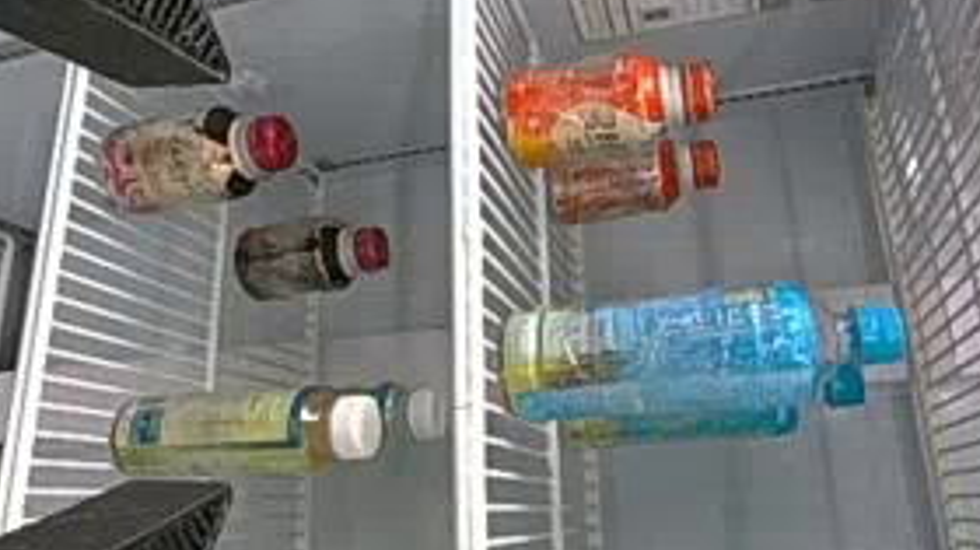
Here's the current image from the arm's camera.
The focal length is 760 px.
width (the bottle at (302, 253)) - 2.5 inches
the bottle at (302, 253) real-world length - 5.3 inches
